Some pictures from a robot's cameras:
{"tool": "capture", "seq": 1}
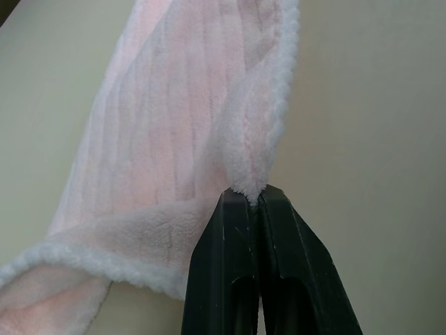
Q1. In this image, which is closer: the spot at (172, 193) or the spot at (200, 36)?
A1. The spot at (172, 193)

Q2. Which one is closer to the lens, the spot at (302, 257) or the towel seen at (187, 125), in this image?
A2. The spot at (302, 257)

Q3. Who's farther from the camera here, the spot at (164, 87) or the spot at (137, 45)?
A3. The spot at (137, 45)

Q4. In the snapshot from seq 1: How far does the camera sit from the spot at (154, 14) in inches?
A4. About 7.5 inches

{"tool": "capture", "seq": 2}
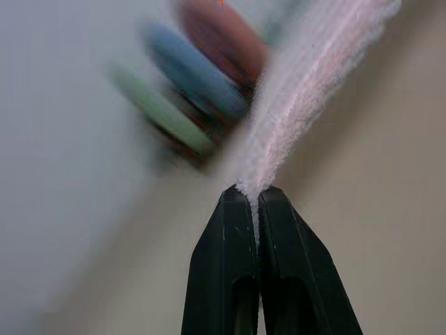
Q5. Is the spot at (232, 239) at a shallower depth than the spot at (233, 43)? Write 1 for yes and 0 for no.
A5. 1

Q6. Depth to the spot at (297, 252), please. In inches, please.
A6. About 2.6 inches

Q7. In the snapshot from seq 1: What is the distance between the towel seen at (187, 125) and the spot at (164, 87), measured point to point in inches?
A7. About 1.5 inches

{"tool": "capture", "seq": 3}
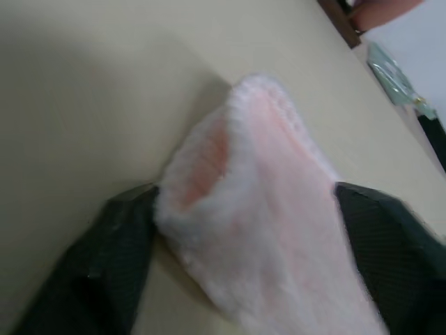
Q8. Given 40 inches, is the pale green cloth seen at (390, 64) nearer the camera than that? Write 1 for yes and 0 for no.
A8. 1

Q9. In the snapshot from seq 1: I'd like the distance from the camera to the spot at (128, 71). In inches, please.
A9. About 7.2 inches

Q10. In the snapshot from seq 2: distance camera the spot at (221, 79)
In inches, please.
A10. About 15.5 inches

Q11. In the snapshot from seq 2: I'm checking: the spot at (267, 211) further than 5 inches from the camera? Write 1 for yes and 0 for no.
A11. 0

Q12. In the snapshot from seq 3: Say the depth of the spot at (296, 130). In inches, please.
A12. About 6.4 inches

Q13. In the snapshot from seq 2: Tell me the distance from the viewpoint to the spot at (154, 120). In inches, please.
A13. About 15.8 inches

